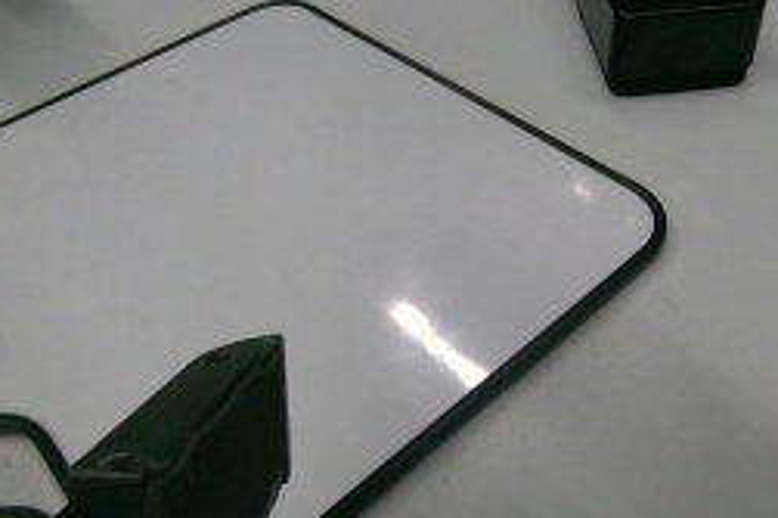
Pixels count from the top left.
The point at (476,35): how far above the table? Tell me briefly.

Relative to the table, the height of the point at (476,35) is 0.000 m.

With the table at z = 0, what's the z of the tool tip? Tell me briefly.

The fingertips are 0.042 m off the table.

